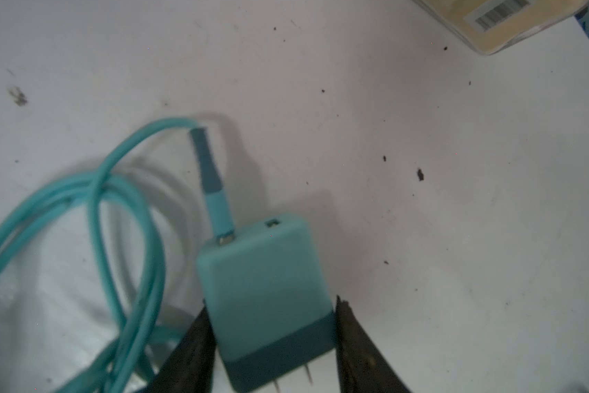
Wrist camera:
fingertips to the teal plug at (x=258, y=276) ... 0.029 m.
